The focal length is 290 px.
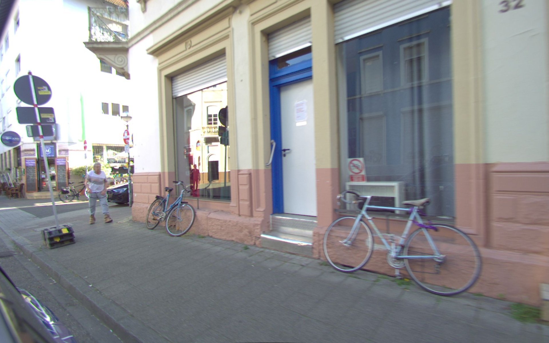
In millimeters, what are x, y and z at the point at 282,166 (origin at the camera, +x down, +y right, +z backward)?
(-72, 208, -4782)

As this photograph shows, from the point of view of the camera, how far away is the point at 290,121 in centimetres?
470

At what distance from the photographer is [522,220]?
248cm

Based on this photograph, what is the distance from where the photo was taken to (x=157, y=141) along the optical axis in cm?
676

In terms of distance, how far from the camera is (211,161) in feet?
21.0

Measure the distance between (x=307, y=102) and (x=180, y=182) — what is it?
324 centimetres

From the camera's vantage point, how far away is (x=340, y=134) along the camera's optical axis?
12.7 feet

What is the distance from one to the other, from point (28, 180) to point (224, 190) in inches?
708

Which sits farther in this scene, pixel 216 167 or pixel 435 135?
pixel 216 167

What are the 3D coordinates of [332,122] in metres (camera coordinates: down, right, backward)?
(-0.62, 0.83, -3.76)

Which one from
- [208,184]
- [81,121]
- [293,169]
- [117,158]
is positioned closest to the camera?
[293,169]

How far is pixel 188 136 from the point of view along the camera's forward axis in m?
7.08

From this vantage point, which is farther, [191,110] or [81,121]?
[81,121]

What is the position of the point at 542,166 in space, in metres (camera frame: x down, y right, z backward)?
(-0.03, 2.31, -2.42)

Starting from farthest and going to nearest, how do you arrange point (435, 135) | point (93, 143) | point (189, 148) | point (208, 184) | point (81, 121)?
point (93, 143), point (81, 121), point (189, 148), point (208, 184), point (435, 135)

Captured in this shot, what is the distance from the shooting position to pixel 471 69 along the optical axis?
277 cm

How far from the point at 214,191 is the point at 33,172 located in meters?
17.4

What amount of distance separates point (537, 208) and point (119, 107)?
1042 inches

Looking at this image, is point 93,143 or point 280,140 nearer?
point 280,140

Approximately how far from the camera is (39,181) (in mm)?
17822

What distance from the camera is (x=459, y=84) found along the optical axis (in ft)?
11.2

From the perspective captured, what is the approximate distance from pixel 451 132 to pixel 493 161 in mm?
960

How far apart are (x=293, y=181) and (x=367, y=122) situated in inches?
57.0
